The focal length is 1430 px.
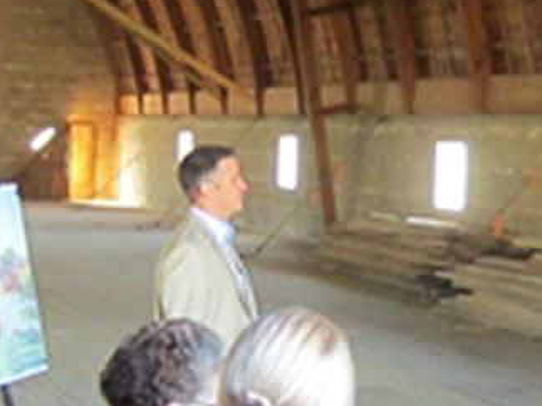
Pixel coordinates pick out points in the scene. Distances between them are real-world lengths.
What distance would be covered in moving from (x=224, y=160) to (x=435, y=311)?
10.4 m

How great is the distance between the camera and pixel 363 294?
55.2 ft

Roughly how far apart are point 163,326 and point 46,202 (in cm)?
3094

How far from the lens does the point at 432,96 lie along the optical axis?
2014 cm

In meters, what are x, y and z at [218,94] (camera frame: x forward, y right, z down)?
(28.17, -0.97, -2.09)

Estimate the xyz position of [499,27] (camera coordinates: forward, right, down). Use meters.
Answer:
(18.10, 2.90, -2.25)

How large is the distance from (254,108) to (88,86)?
8886mm

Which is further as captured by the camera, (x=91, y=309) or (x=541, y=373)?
(x=91, y=309)

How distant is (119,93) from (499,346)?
73.7 feet

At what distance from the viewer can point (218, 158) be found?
195 inches

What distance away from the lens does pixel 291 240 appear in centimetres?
2390

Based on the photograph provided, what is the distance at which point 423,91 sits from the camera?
20390mm

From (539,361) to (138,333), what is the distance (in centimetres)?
928

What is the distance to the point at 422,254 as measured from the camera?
673 inches

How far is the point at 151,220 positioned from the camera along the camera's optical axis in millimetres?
27992

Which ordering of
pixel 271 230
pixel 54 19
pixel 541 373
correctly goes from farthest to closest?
pixel 54 19
pixel 271 230
pixel 541 373

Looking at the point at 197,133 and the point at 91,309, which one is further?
the point at 197,133

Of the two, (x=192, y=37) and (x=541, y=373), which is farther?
(x=192, y=37)

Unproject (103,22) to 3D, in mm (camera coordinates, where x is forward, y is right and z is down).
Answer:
(33499, -3723, -4098)

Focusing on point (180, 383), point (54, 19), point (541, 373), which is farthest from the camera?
point (54, 19)

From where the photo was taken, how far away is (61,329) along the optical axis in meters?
14.0

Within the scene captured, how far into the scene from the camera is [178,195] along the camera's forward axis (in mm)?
29958

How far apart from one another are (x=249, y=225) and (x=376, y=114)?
17.8 feet
